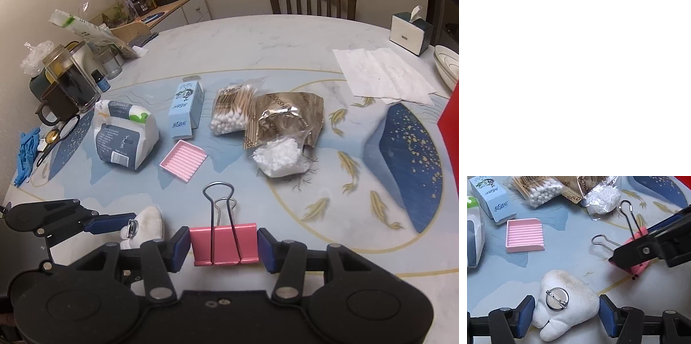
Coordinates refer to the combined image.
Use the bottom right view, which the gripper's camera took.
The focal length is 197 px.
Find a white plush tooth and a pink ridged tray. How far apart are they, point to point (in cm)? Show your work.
White plush tooth: at (566, 306), depth ≈ 13.8 cm
Pink ridged tray: at (525, 235), depth ≈ 22.4 cm
Offset across the image ≈ 7.5 cm
Depth offset = 22.4 − 13.8 = 8.6 cm
Total distance = √(offset across the image² + depth offset²) = √(7.5² + 8.6²) = 11.4 cm
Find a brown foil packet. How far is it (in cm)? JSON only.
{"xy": [581, 179], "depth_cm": 24.8}
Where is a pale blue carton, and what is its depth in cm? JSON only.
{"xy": [491, 195], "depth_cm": 22.1}
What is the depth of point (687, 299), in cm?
19.0
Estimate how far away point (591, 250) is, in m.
0.221
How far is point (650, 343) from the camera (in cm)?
15.9
